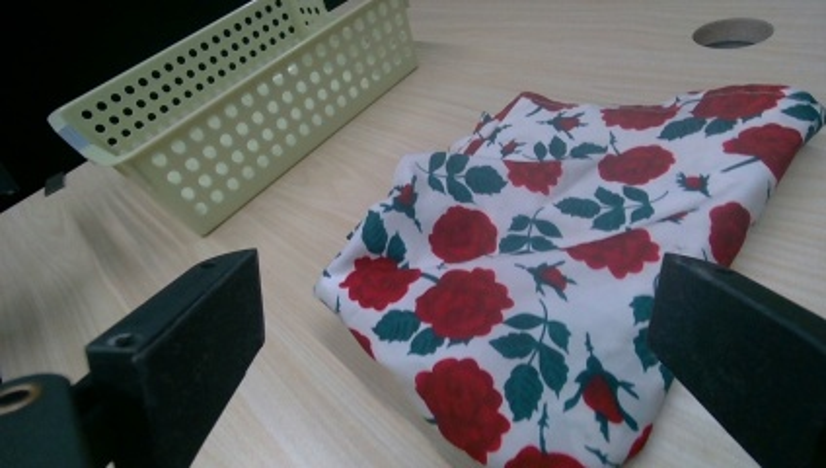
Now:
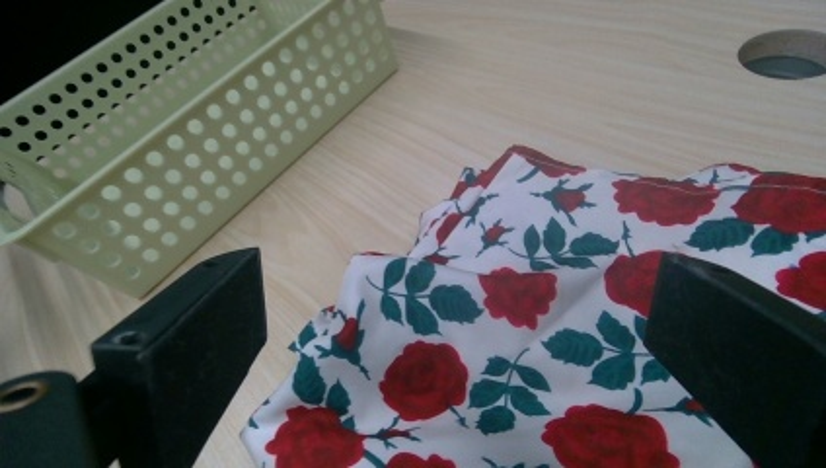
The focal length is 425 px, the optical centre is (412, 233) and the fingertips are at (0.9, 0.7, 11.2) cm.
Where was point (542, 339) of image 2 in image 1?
[553, 202]
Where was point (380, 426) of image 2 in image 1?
[431, 266]
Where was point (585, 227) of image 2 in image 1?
[581, 139]
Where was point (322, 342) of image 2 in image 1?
[386, 201]
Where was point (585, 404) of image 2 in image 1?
[589, 241]
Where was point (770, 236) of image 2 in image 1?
[717, 123]
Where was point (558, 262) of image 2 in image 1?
[561, 159]
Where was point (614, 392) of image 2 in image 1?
[610, 233]
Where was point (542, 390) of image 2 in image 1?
[556, 237]
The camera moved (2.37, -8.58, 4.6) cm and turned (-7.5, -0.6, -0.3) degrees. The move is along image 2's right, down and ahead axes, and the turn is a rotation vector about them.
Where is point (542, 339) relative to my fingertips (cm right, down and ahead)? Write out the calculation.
Match in image 1: (553, 202)
Lens distortion: small
With the camera's turn undone = (553, 202) rotated by (7.5, 0.6, 0.3) degrees = (561, 146)
Disparity in y = 146 - 339 = -193 px
Pixels from centre = 146 - 233 = -87 px
Depth = (focal length * move down - pixels from centre * move ahead) / disparity = (425 * (-8.58) - (-87) * 4.6) / (-193) = (-3646.5 - (-400.2)) / (-193) = -3246.3 / (-193) = 16.8 cm
Right of the camera = (x - centre x) * depth / focal length = (542 - 412) * 16.8 / 425 = 5.1 cm
Down from the camera = (y - centre y) * depth / focal length = (339 - 233) * 16.8 / 425 = 4.2 cm
Offset = (right, down, depth) - fingertips = (5.1, 4.2, 16.8) - (0.9, 0.7, 11.2) = (4.2, 3.5, 5.6) cm
Between the fingers? no
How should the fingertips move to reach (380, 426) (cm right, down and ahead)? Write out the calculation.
Match in image 1: (431, 266)
Lens distortion: small
With the camera's turn undone = (431, 266) rotated by (7.5, 0.6, 0.3) degrees = (435, 210)
Disparity in y = 210 - 426 = -216 px
Pixels from centre = 210 - 233 = -23 px
Depth = (focal length * move down - pixels from centre * move ahead) / disparity = (425 * (-8.58) - (-23) * 4.6) / (-216) = (-3646.5 - (-105.8)) / (-216) = -3540.7 / (-216) = 16.4 cm
Right of the camera = (x - centre x) * depth / focal length = (380 - 412) * 16.4 / 425 = -1.2 cm
Down from the camera = (y - centre y) * depth / focal length = (426 - 233) * 16.4 / 425 = 7.4 cm
Offset = (right, down, depth) - fingertips = (-1.2, 7.4, 16.4) - (0.9, 0.7, 11.2) = (-2.1, 6.7, 5.2) cm
Between the fingers? no
